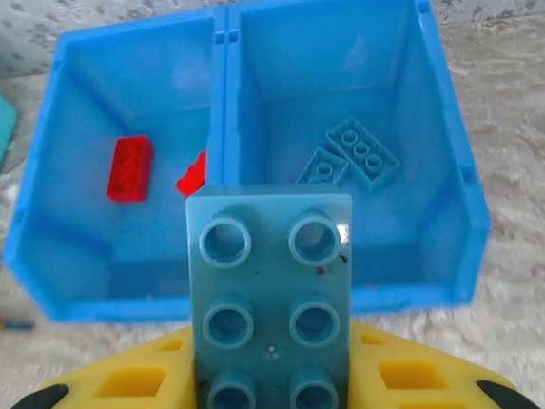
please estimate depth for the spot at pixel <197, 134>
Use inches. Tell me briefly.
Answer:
About 15 inches.
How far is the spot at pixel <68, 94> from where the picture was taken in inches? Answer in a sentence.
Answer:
It's about 12 inches away.
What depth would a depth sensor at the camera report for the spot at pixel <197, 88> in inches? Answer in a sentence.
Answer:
It's about 15 inches away.
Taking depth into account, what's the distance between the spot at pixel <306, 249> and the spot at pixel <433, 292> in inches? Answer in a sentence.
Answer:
It comes to 8 inches.
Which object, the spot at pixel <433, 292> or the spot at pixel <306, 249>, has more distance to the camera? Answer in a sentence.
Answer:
My answer is the spot at pixel <433, 292>.
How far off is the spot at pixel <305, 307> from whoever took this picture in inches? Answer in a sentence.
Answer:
It's about 3 inches away.
